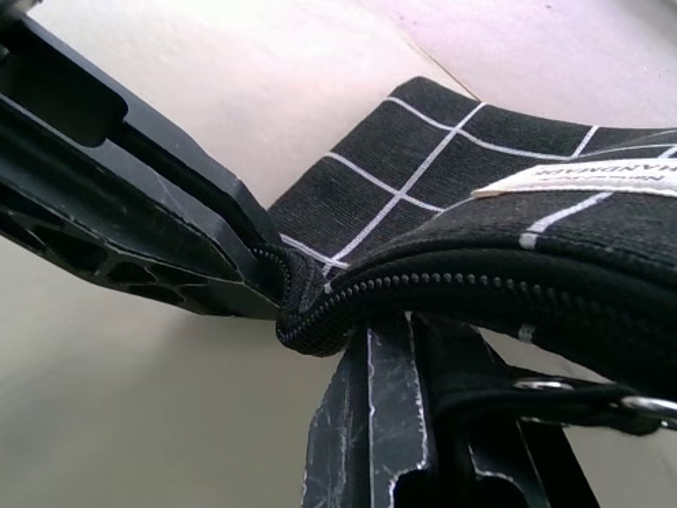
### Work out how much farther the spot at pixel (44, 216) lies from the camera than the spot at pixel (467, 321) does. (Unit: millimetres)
Behind the spot at pixel (467, 321), at a greater camera distance, sits the spot at pixel (44, 216), by 24 millimetres.

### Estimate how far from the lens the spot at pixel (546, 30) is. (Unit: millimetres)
The estimated depth of the spot at pixel (546, 30) from the camera is 234 millimetres.

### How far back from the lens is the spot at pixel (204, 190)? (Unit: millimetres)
From the lens, the spot at pixel (204, 190) is about 108 millimetres away.

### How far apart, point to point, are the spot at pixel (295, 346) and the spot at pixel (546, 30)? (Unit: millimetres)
The distance separating the spot at pixel (295, 346) and the spot at pixel (546, 30) is roughly 204 millimetres.

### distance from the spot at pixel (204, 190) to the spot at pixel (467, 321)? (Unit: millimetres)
From the spot at pixel (204, 190) to the spot at pixel (467, 321) it is 62 millimetres.

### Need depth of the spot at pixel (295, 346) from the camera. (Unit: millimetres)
The scene depth at the spot at pixel (295, 346) is 99 millimetres.

